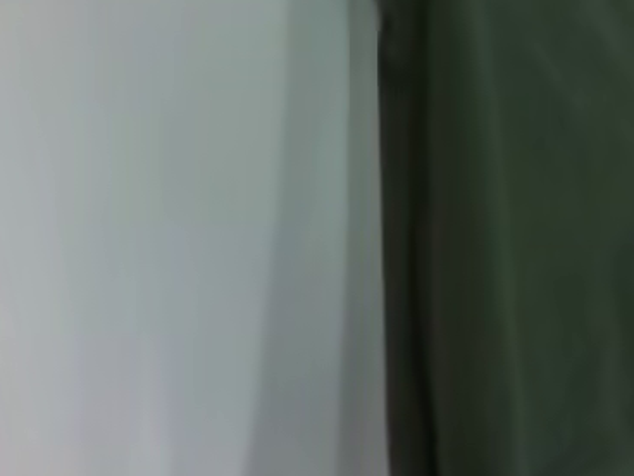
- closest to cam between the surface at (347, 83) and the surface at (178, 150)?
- The surface at (178, 150)
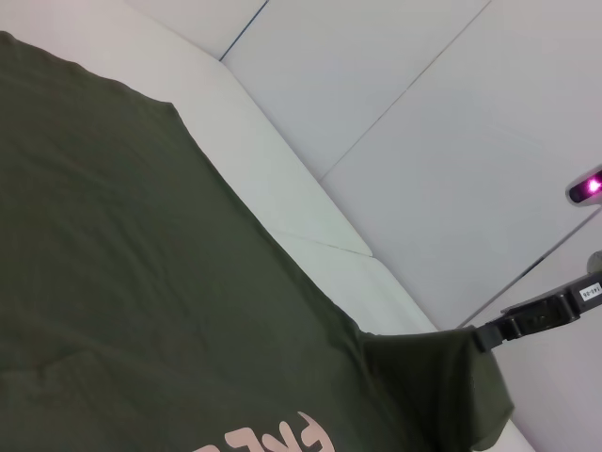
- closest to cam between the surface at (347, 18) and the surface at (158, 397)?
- The surface at (158, 397)
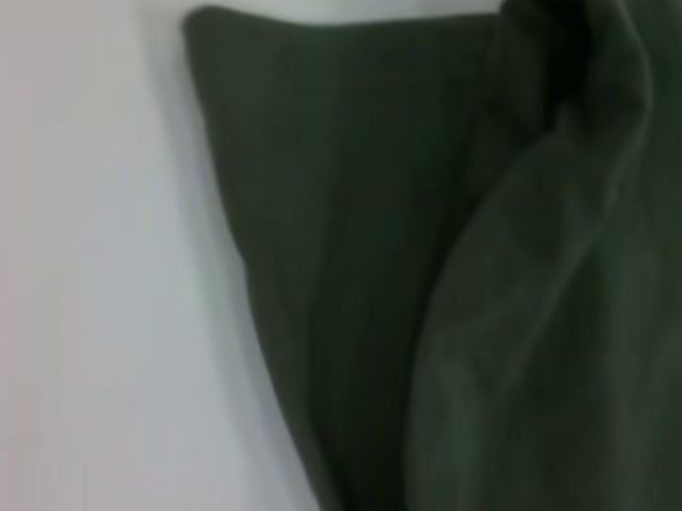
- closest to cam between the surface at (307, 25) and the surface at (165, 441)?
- The surface at (165, 441)
